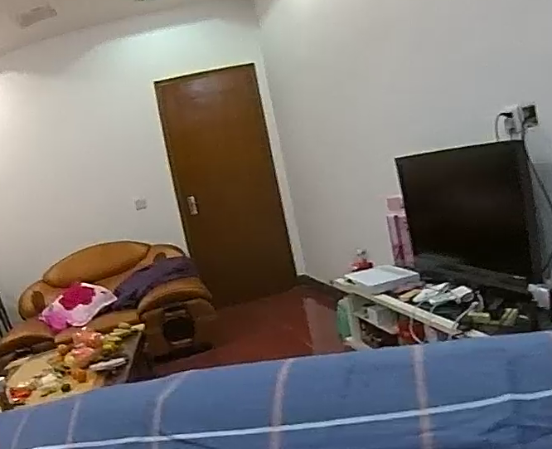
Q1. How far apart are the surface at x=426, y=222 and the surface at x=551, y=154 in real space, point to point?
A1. 0.64 m.

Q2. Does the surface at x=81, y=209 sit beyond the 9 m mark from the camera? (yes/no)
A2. No.

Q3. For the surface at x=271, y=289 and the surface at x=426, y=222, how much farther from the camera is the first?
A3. 2.55 m.

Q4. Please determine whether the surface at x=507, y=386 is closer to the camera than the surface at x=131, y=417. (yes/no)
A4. Yes.

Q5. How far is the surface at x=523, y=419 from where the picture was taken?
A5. 0.24 m.

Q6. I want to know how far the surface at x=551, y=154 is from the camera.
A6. 1.43 m.

